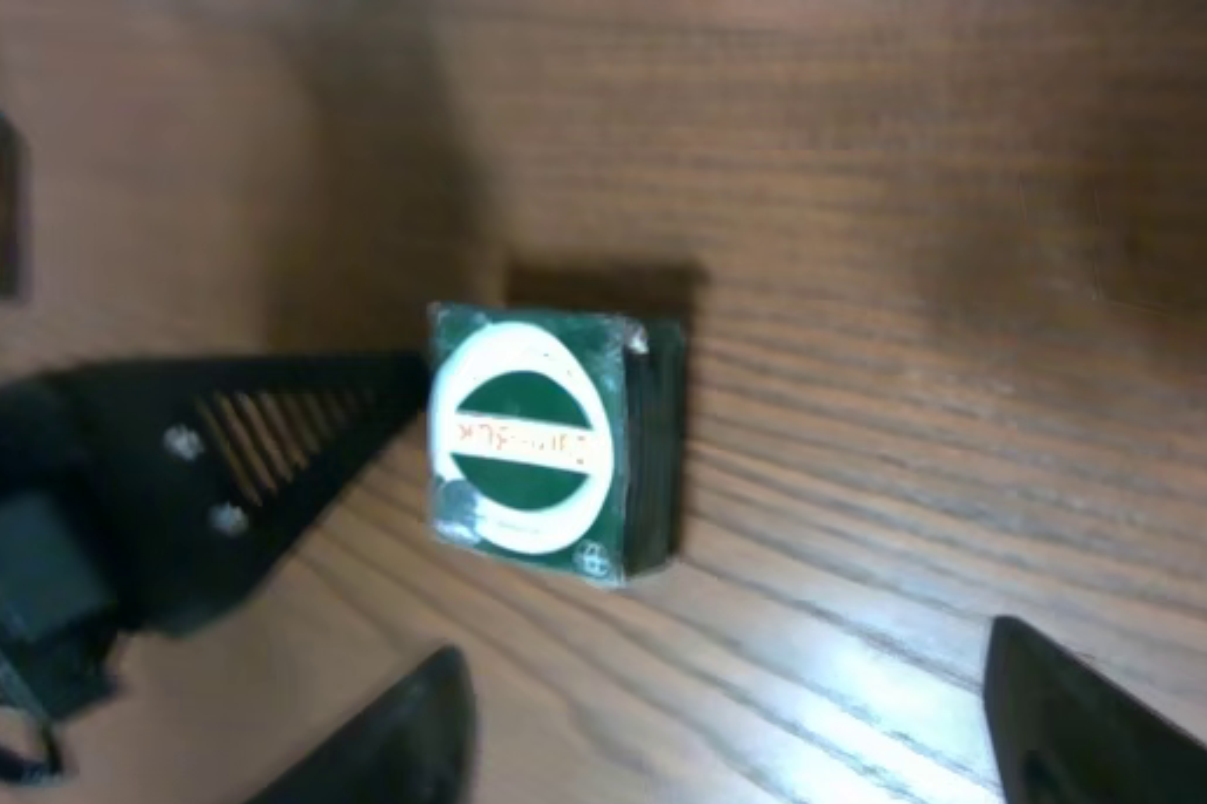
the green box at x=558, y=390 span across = 6.5 centimeters.
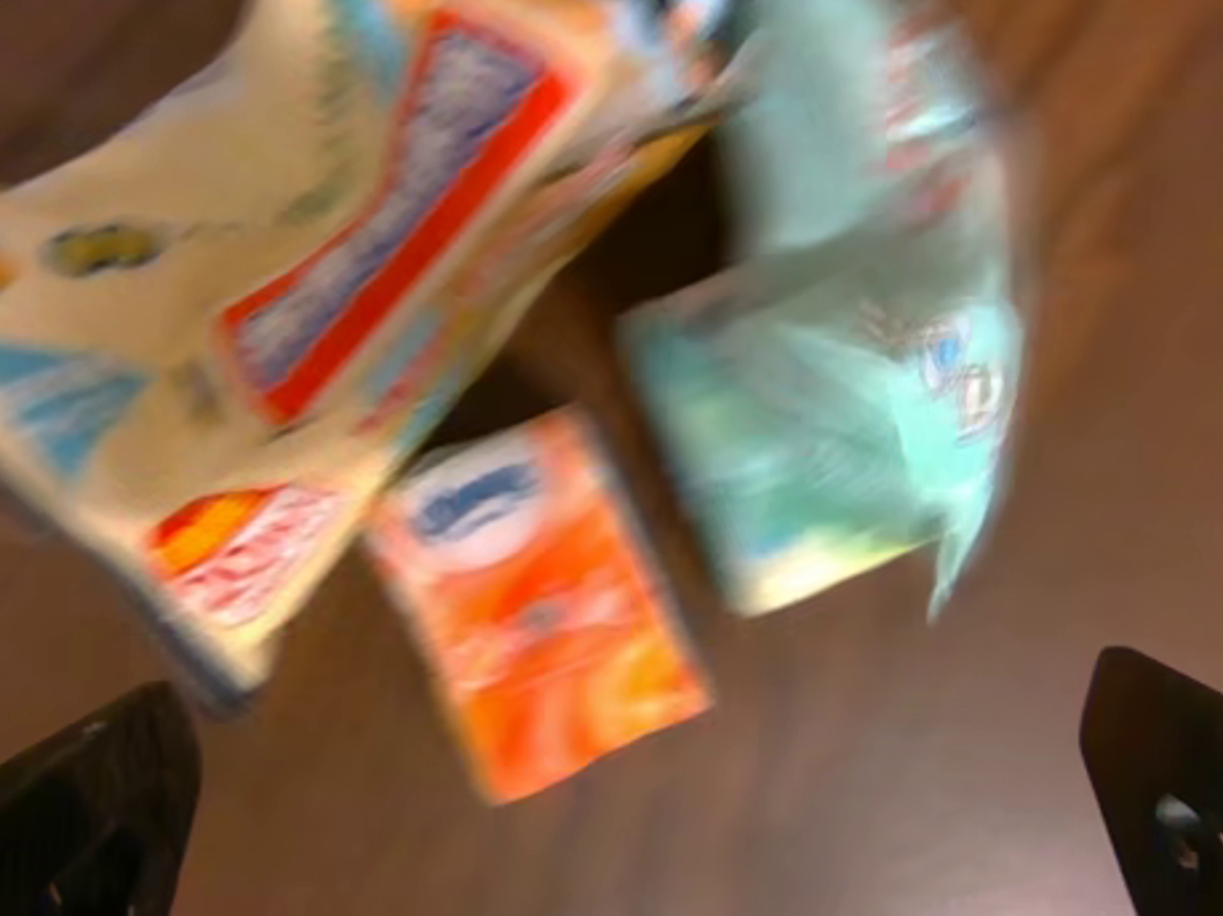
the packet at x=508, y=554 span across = 5.2 centimeters.
